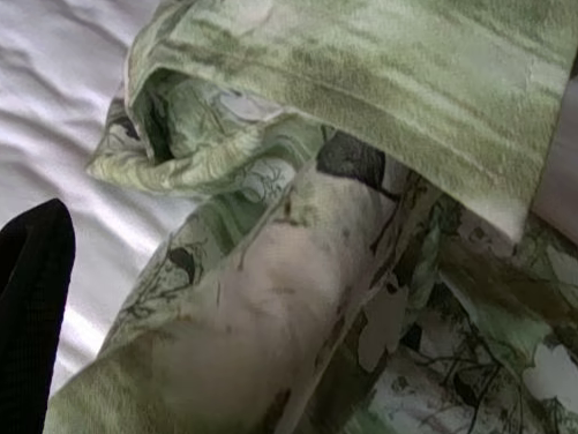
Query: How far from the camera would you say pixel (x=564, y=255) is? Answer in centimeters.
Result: It's roughly 49.7 centimeters from the lens.
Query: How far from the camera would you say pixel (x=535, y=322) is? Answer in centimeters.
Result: It's roughly 47.3 centimeters from the lens.
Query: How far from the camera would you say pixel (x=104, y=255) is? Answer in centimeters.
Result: It's roughly 46.4 centimeters from the lens.
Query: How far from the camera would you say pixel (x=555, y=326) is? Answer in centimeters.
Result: It's roughly 47.6 centimeters from the lens.
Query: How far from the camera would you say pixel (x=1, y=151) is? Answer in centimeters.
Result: It's roughly 50.4 centimeters from the lens.
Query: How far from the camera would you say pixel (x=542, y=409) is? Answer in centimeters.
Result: It's roughly 44.9 centimeters from the lens.
